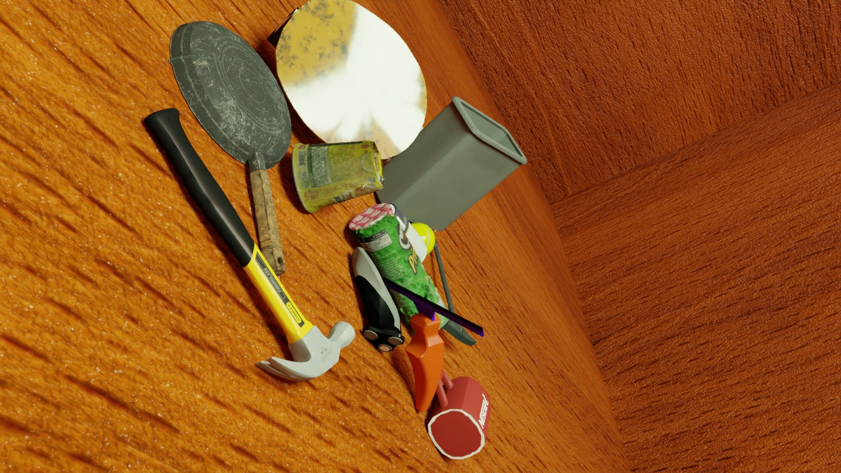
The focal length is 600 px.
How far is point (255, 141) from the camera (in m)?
0.724
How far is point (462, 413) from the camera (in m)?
0.897
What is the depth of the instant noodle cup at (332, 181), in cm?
82.9
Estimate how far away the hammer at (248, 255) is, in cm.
63.5
